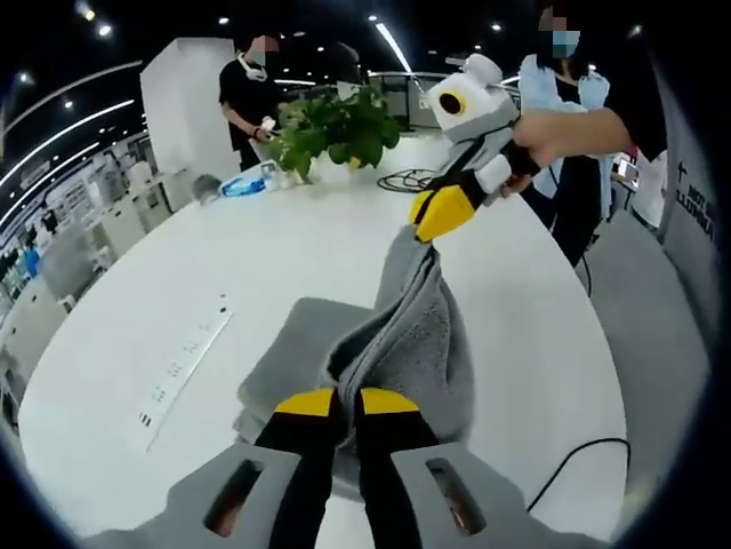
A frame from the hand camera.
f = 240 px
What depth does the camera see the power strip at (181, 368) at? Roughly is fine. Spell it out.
two hundred forty-one millimetres
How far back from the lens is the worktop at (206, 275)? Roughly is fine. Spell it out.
three hundred ninety-two millimetres
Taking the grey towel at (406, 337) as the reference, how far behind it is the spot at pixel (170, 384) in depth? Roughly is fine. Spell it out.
eighty-two millimetres
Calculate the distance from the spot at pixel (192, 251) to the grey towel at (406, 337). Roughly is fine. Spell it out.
five hundred thirty-five millimetres
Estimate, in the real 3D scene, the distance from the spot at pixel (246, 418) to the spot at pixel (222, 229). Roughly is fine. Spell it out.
four hundred eighty-four millimetres
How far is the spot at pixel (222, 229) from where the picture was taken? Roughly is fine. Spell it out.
five hundred thirty-five millimetres
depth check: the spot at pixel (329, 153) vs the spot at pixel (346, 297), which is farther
the spot at pixel (329, 153)
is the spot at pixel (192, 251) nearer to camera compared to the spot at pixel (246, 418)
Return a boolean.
false
